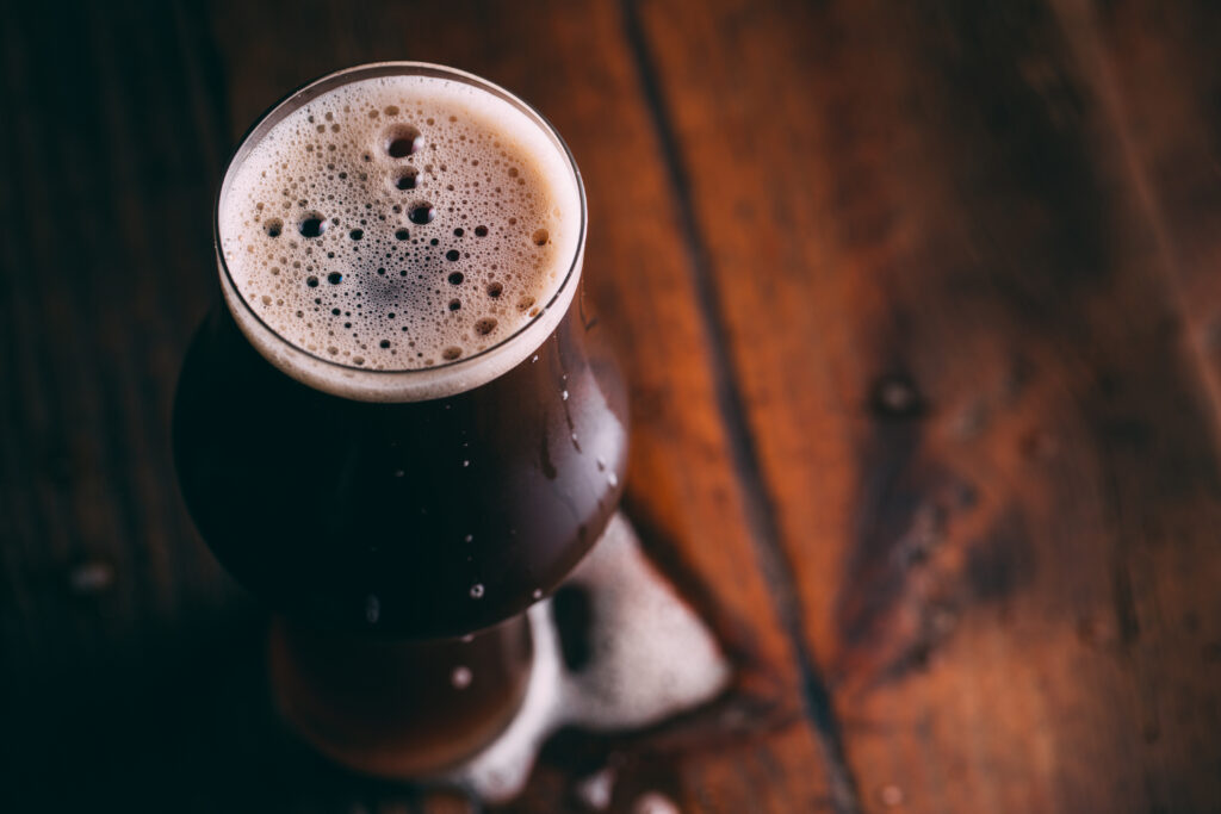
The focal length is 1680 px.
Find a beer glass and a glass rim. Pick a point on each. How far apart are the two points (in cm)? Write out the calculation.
Beer glass: pixel (398, 497), depth: about 30.5 cm
Glass rim: pixel (359, 74), depth: about 31.4 cm
Gap across the image: about 7.9 cm
Depth gap = 31.4 - 30.5 = 0.9 cm
Total distance = sqrt(gap across the image^2 + depth gap^2) = sqrt(7.9^2 + 0.9^2) = 8.0 cm
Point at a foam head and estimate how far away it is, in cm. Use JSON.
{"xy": [401, 232], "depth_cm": 31.0}
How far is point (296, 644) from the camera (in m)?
0.394
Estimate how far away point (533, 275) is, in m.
0.307
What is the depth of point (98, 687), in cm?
39.7
